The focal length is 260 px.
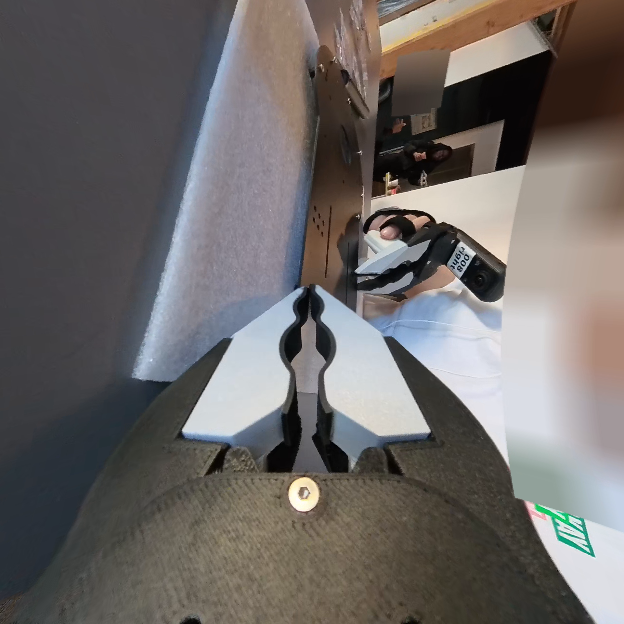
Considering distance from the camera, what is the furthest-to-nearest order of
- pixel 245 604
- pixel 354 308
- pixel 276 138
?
pixel 354 308 > pixel 276 138 > pixel 245 604

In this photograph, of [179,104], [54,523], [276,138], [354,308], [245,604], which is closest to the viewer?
[245,604]

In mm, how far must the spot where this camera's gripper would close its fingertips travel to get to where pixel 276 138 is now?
91

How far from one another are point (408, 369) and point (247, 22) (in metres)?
0.186

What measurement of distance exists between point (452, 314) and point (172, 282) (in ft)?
1.110

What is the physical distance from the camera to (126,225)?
0.251 feet

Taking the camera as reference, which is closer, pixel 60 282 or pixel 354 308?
pixel 60 282

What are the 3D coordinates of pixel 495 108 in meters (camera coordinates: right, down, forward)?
(3.027, -3.366, 4.328)

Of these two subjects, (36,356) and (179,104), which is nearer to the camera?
(36,356)

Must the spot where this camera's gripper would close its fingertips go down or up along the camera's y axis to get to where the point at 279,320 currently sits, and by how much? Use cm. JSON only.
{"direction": "down", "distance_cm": 1.8}

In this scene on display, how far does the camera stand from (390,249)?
0.907 ft

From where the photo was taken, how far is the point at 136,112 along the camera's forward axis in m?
0.081

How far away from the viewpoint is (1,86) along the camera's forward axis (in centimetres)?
5.5

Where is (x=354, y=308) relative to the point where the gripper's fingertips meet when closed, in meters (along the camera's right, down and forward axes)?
(0.045, 0.011, 0.124)

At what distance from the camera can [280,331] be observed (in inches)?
3.89

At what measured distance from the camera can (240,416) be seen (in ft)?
0.226

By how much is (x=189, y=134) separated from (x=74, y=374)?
0.091 m

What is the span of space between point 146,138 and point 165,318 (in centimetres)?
5.8

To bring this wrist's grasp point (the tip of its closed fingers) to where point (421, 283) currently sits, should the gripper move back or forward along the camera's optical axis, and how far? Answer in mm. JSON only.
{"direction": "forward", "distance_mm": 231}

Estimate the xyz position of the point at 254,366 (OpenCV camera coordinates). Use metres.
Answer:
(-0.018, 0.018, 0.084)

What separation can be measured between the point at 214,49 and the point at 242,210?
0.227 feet

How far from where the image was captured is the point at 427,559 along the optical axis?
0.138 ft

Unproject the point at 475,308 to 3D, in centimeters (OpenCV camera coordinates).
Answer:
(20.6, -0.4, 32.9)

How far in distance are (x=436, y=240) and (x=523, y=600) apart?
316 mm

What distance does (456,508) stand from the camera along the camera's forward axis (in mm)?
48

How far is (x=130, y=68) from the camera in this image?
0.080 m
